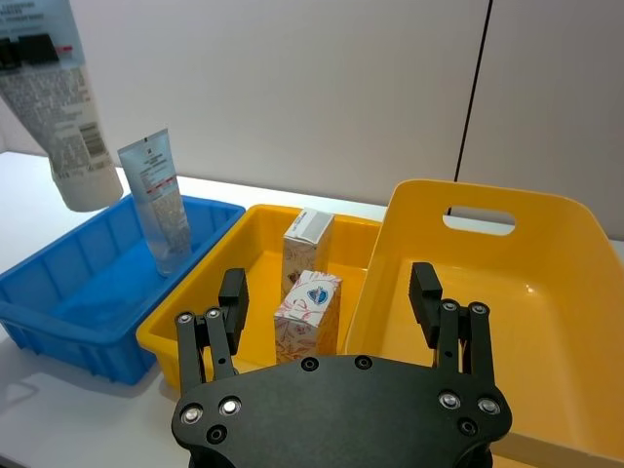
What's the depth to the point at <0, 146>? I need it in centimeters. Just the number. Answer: 87.0
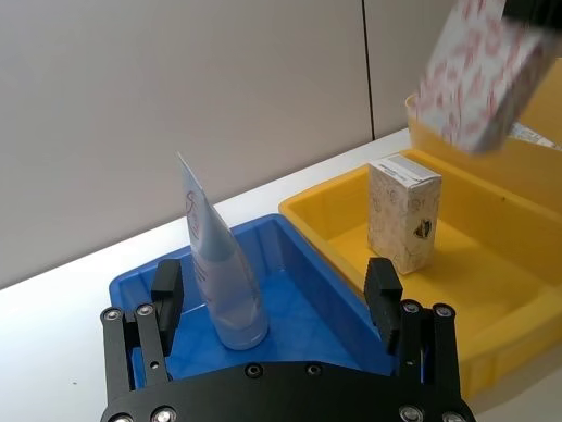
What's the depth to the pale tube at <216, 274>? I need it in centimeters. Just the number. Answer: 31.8
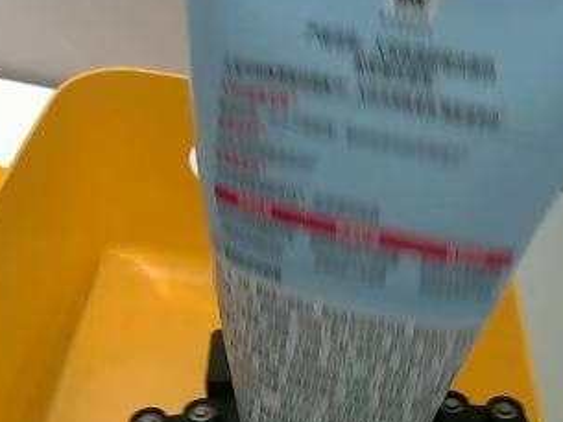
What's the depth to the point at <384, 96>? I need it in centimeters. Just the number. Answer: 8.3
